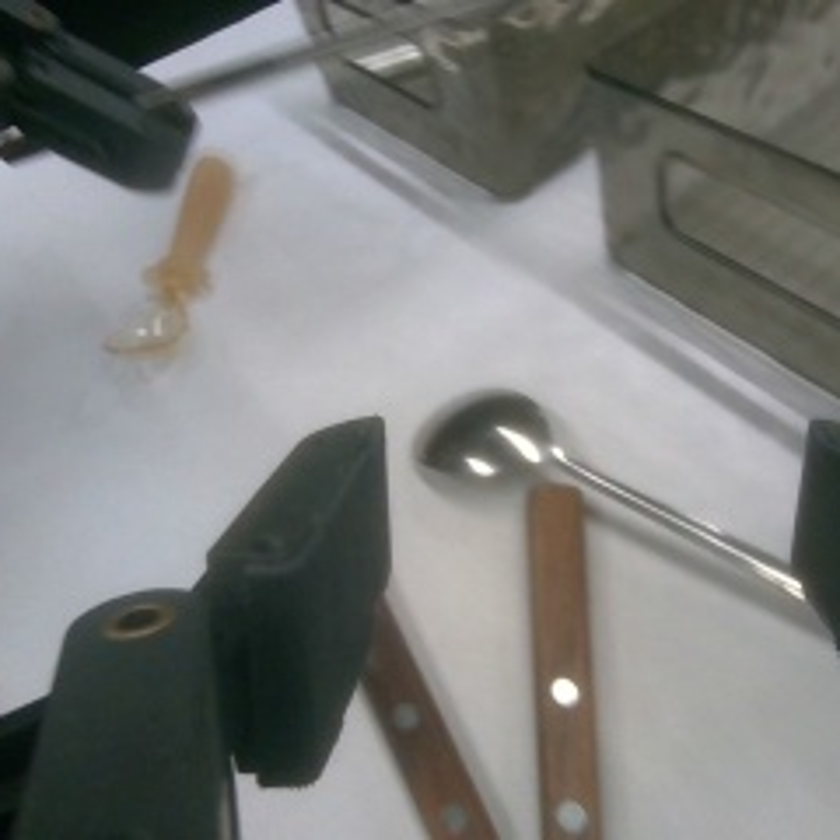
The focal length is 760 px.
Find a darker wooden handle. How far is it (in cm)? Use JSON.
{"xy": [446, 796], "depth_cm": 17.4}
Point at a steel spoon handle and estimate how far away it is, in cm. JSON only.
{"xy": [768, 568], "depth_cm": 20.4}
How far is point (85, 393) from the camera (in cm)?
28.7
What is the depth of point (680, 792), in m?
0.18
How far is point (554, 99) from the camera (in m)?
0.30
